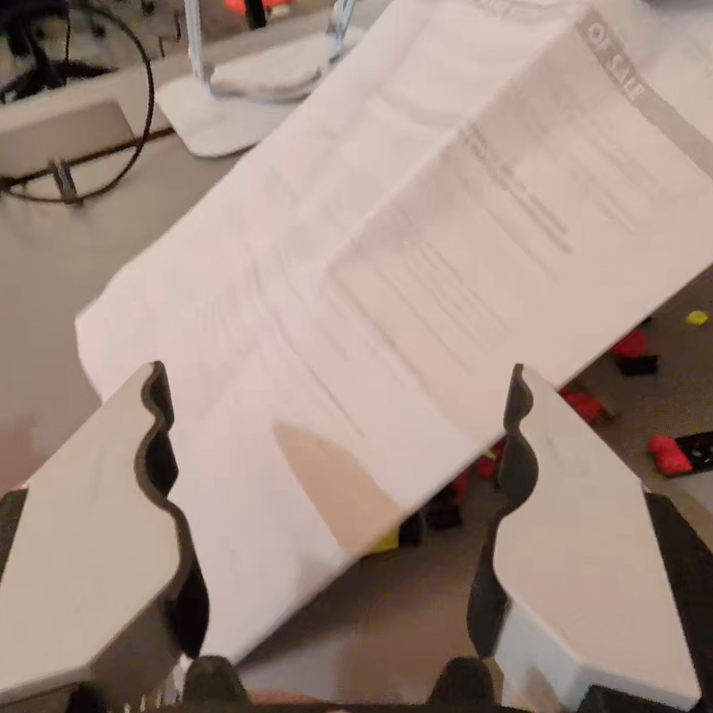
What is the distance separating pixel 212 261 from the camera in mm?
224

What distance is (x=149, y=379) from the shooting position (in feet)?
0.383

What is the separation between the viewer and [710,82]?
16.3 centimetres

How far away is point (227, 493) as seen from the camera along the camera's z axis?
0.589 ft

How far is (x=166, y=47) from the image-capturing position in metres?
2.660

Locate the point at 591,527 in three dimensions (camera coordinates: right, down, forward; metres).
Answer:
(0.038, 0.028, 0.078)

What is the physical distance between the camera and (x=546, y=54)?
0.174m

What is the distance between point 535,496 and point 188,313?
0.175 meters

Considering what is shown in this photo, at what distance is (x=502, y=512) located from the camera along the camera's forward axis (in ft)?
0.270

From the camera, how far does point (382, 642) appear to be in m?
0.172

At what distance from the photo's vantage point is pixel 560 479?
8.9 centimetres

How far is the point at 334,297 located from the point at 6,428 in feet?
0.645

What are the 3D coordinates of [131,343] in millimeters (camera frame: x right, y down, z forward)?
(-104, -4, 227)

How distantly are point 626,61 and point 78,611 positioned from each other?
0.672ft

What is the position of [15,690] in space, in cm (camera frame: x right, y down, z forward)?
(-4.0, 3.9, 5.3)
